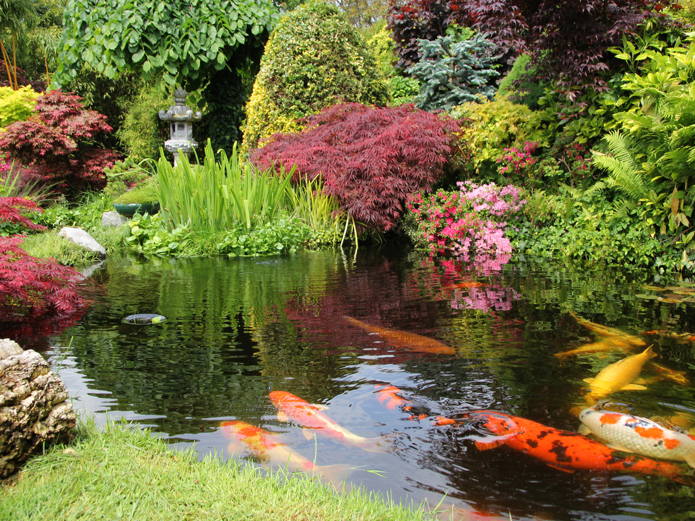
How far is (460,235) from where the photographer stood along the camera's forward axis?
7.24 meters

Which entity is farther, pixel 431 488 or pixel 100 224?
pixel 100 224

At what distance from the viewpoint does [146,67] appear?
35.6ft

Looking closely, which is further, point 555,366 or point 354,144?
point 354,144

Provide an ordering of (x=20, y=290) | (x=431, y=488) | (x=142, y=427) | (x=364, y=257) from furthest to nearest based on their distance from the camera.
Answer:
(x=364, y=257), (x=20, y=290), (x=142, y=427), (x=431, y=488)

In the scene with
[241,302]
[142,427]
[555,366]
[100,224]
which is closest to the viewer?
[142,427]

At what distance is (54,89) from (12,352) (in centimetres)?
1222

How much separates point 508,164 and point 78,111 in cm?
941

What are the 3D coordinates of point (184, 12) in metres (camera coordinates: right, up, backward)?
(-3.57, 5.46, -11.16)

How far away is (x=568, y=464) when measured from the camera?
1.93m

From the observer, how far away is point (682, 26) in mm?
6009

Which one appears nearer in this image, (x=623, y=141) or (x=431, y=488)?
(x=431, y=488)

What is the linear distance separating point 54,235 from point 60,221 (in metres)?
2.35

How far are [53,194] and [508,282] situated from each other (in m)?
9.61

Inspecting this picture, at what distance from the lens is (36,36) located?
1691 centimetres

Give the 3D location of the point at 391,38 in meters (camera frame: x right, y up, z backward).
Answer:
(1.18, 6.00, -13.61)

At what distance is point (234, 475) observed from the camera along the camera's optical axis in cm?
183

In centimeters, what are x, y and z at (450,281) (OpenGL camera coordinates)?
(111, -22, -537)

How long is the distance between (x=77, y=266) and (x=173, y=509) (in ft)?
18.2

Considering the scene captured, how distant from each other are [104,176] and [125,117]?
153 inches

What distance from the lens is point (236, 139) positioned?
12740 millimetres

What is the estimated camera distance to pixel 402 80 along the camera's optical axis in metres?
12.5

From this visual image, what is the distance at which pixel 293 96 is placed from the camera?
10002mm
